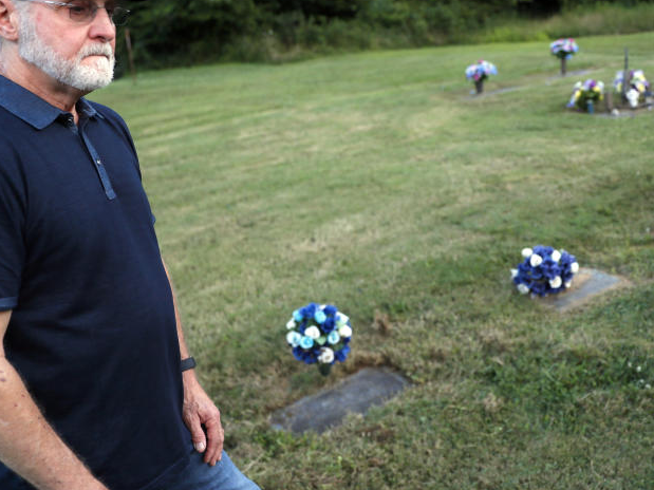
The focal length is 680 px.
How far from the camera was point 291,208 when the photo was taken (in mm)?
6595

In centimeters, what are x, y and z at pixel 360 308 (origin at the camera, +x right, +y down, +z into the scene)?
(21, 40, 420)

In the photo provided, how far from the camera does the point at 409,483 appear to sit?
2.73 m

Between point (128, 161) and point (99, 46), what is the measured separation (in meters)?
0.27

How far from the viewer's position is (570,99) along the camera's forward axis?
379 inches

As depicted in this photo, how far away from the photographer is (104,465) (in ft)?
4.98

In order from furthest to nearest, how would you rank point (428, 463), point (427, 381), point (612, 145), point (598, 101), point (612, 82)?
point (612, 82)
point (598, 101)
point (612, 145)
point (427, 381)
point (428, 463)

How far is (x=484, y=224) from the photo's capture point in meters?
5.32

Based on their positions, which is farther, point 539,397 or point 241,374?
point 241,374

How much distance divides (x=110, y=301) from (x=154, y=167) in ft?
26.5

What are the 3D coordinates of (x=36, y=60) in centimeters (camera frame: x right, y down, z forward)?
(-62, -39, 148)

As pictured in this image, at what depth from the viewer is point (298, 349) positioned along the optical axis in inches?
138

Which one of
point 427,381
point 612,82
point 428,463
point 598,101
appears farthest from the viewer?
point 612,82

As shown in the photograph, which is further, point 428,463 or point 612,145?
point 612,145

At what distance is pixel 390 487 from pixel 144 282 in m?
1.64

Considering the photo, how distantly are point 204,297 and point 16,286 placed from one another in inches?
139

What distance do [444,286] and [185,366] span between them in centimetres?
272

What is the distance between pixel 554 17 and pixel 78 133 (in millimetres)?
24657

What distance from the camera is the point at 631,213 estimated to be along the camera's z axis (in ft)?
16.7

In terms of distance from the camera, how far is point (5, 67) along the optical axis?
149 centimetres

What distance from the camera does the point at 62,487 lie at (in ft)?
4.48

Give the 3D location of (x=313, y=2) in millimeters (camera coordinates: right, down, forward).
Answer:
(-537, -9768, 27370)

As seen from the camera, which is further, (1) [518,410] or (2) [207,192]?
(2) [207,192]
